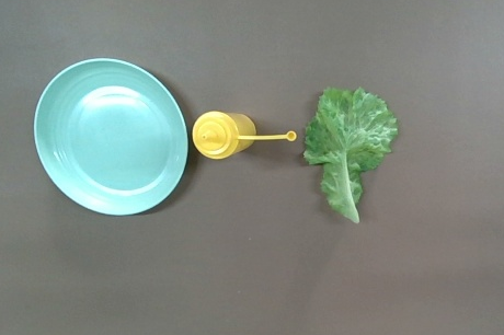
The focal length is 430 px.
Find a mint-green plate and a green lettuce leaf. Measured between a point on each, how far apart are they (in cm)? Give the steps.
Mint-green plate: pixel (111, 131), depth ≈ 56.0 cm
Green lettuce leaf: pixel (352, 131), depth ≈ 54.7 cm
Gap in the image plane ≈ 31.8 cm
Depth gap = 56.0 − 54.7 = 1.3 cm
Total distance = √(gap in the image plane² + depth gap²) = √(31.8² + 1.3²) = 31.8 cm
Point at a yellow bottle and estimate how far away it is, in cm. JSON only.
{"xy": [222, 135], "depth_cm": 41.8}
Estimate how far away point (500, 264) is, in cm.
60.8
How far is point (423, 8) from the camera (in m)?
0.527
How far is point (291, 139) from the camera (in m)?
0.548
